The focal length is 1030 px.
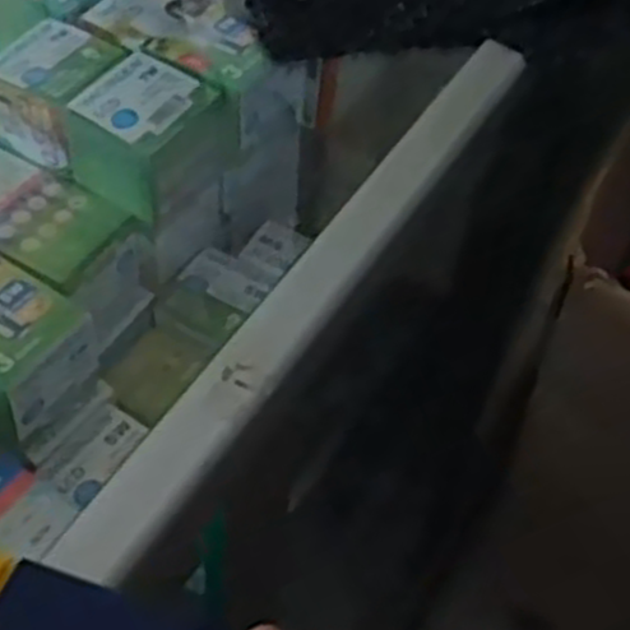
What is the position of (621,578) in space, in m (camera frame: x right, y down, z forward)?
(0.198, 0.169, 0.692)

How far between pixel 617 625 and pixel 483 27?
0.41 m

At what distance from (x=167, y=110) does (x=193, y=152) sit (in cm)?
3.1

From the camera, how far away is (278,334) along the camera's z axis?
43.5 cm

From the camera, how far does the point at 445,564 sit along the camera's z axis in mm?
1315

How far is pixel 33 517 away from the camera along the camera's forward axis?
50.0 cm

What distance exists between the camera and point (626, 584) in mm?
695

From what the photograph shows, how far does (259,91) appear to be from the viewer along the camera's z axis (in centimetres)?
57.9

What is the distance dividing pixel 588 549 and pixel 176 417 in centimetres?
38.5

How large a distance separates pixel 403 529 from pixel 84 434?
0.83 metres

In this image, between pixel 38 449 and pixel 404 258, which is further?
pixel 404 258

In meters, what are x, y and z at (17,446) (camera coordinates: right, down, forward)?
(-0.154, 0.068, 0.532)

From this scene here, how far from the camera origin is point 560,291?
54.7cm

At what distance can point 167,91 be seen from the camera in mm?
555

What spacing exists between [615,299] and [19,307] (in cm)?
30.5

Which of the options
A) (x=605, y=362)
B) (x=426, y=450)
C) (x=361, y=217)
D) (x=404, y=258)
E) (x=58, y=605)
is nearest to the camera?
(x=58, y=605)

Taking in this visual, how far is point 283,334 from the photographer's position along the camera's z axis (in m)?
0.44

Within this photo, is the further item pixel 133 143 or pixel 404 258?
pixel 404 258

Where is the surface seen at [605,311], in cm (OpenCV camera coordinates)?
(14.8, -0.2, 53.4)

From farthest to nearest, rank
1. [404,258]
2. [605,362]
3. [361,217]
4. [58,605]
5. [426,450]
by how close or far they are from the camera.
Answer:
[426,450]
[404,258]
[605,362]
[361,217]
[58,605]

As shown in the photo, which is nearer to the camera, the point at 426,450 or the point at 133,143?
the point at 133,143

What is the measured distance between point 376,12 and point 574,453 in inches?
11.45

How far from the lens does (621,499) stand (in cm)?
64.0
